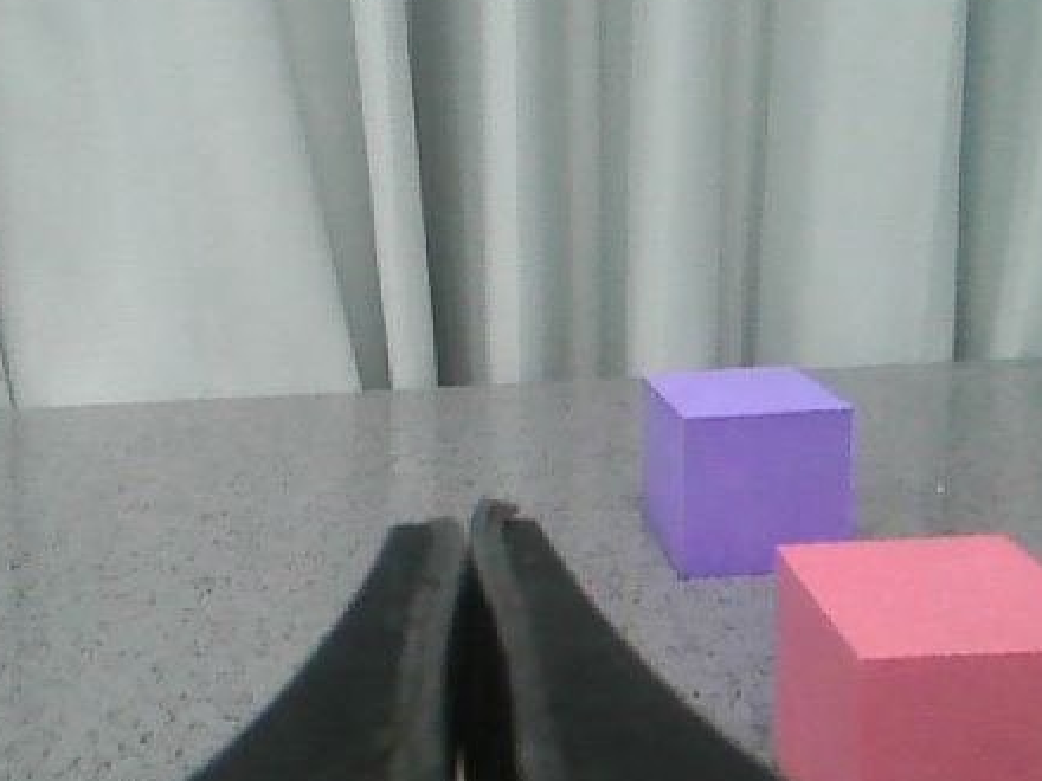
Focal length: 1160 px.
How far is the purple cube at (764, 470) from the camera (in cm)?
43.3
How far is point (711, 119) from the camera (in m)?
0.656
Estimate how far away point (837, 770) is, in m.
0.260
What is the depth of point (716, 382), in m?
0.442
